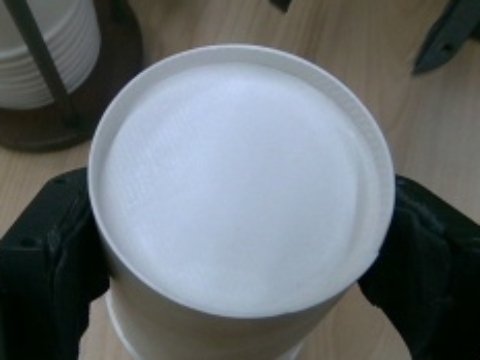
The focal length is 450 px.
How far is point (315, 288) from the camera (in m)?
0.07
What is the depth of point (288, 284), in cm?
7.2
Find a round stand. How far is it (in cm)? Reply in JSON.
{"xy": [38, 129], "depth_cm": 22.2}
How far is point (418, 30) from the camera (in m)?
0.25
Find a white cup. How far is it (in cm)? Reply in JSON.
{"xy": [241, 183], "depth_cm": 7.9}
